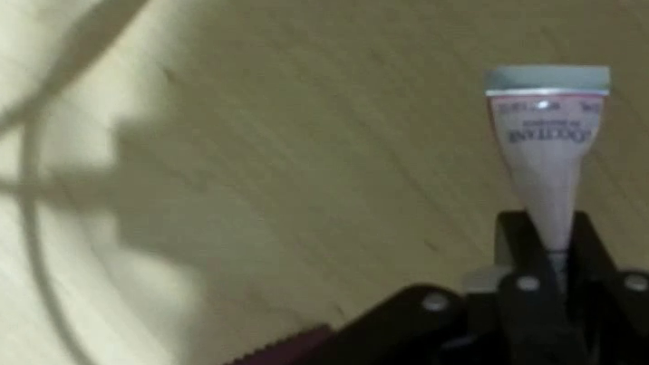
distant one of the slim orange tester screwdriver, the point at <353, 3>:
can't see any slim orange tester screwdriver
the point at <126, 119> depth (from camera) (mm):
215
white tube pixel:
<550, 128>
